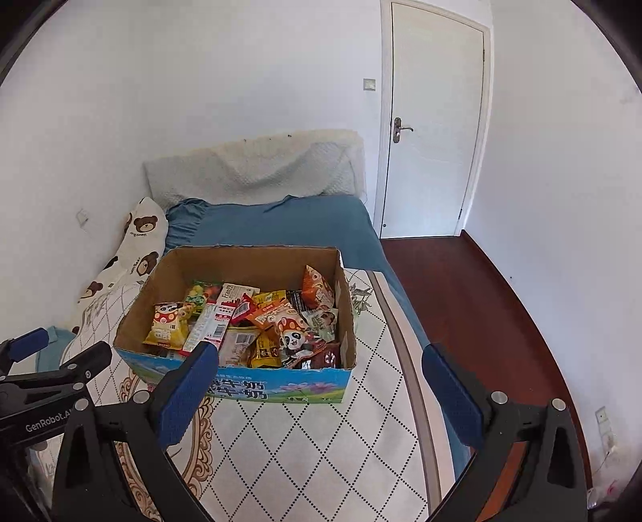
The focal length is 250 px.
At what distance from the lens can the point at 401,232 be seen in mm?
2023

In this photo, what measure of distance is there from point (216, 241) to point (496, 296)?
192.7 centimetres

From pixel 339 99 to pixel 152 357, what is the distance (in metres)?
1.625

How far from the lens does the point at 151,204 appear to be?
4.172 feet

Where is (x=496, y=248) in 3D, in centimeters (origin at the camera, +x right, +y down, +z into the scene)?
(143.2, -19.5, 161.1)

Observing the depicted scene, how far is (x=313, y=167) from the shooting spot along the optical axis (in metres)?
1.494

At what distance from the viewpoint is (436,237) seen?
207.4 cm

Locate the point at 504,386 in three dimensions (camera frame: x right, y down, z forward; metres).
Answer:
(1.038, 0.639, 0.985)

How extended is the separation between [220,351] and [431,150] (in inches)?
72.89

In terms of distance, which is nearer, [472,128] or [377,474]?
[377,474]

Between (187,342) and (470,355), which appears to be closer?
(187,342)

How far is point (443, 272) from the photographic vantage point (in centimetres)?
171.3

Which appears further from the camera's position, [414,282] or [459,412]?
[414,282]

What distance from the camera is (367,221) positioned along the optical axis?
135.6 centimetres

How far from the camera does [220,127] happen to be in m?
1.321

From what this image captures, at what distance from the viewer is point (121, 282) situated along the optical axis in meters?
0.954

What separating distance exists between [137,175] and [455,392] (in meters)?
1.927

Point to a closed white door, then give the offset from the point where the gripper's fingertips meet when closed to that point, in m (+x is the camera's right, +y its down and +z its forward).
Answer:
(433,120), offset (0.816, -1.117, 1.246)
